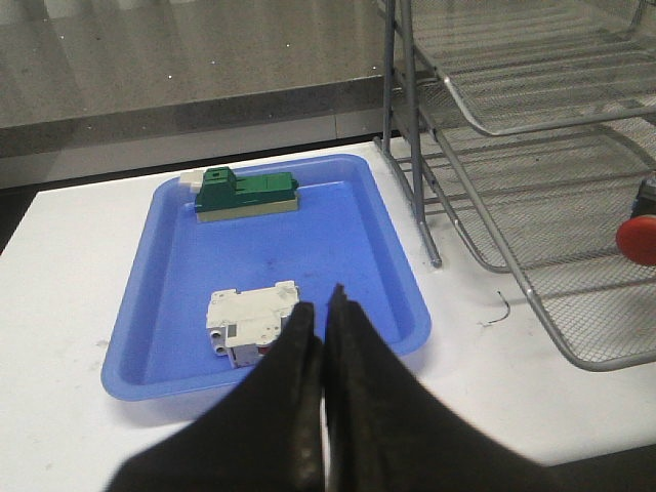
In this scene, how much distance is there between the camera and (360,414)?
0.244 feet

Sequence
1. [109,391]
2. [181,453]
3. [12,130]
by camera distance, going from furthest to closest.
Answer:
[12,130]
[109,391]
[181,453]

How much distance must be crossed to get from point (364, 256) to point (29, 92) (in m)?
0.572

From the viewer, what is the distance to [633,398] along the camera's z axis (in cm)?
36.0

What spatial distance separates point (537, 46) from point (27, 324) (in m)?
0.576

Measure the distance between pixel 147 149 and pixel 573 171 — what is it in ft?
1.789

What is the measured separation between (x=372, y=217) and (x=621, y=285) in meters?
0.236

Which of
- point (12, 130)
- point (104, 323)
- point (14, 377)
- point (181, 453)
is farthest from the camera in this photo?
point (12, 130)

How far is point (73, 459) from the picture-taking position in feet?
1.197

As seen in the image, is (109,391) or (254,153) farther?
(254,153)

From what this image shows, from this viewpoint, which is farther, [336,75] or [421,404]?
[336,75]

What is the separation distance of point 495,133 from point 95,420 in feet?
1.234

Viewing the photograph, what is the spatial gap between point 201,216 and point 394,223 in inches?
8.78

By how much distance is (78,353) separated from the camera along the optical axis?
44.7cm

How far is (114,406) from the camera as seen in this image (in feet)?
1.304

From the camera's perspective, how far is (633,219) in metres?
0.340

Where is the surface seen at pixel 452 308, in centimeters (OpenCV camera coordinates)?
(11.0, 7.6, 44.9)

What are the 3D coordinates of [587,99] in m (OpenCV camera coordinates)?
(0.210, -0.100, 0.411)

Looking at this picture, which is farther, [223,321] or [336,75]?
[336,75]

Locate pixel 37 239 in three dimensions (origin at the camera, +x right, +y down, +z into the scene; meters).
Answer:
(-0.345, 0.019, 0.599)

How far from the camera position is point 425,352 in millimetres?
413

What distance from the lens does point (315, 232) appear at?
555mm

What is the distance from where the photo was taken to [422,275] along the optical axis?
0.487 meters
